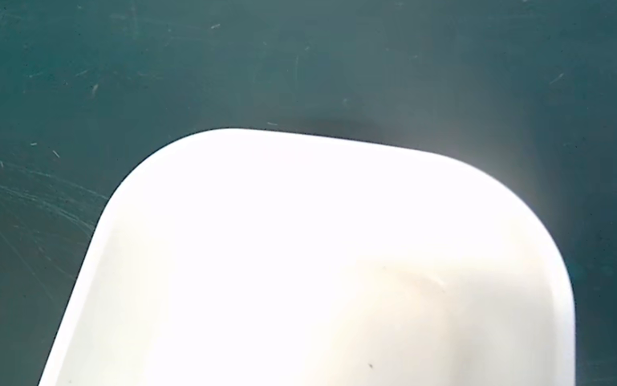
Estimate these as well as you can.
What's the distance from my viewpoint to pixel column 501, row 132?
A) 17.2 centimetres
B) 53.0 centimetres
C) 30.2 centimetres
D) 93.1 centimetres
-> C) 30.2 centimetres
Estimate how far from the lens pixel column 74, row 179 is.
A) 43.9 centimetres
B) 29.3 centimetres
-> B) 29.3 centimetres
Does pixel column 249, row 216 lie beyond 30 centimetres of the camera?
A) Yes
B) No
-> B) No
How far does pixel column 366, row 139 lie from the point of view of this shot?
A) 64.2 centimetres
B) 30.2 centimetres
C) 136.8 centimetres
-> B) 30.2 centimetres
